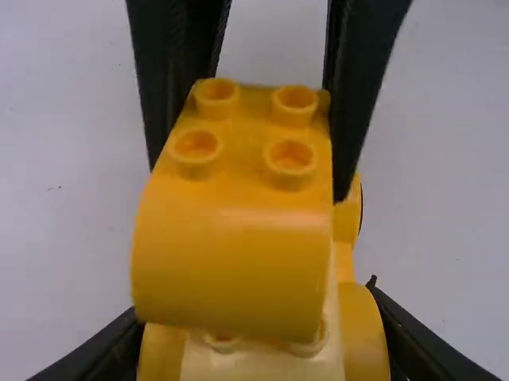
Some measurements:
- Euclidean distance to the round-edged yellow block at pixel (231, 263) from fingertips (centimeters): 5.0
